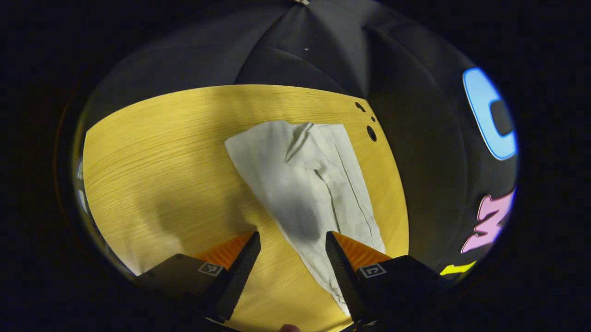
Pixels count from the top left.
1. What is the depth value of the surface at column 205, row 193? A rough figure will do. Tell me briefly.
It's roughly 13 cm from the lens.
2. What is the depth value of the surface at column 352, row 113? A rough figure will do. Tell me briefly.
It's roughly 34 cm from the lens.
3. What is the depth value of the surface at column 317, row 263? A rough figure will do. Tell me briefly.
It's roughly 17 cm from the lens.
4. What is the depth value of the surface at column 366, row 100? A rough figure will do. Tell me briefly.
It's roughly 44 cm from the lens.
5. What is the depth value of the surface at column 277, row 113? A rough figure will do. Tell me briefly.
It's roughly 21 cm from the lens.
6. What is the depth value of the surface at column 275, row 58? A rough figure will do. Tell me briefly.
It's roughly 35 cm from the lens.
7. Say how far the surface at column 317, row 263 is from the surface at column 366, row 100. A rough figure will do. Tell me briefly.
Somewhere around 56 cm.
